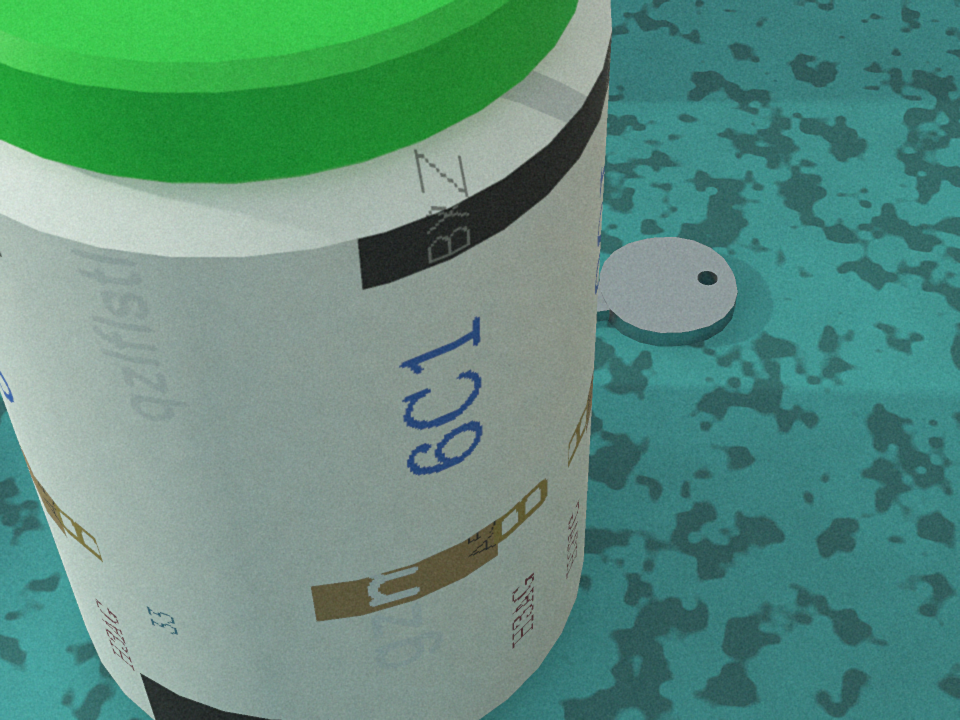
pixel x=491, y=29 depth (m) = 0.156
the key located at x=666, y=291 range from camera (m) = 0.306
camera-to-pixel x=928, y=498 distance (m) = 0.275
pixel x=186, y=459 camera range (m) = 0.183
